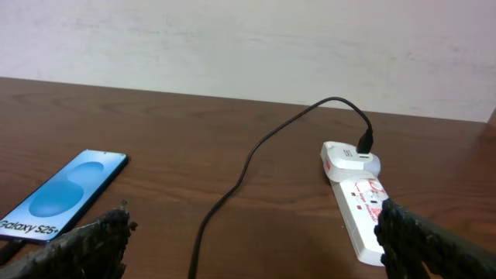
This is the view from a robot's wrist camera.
claw tip to the phone distance (centimetres): 29.5
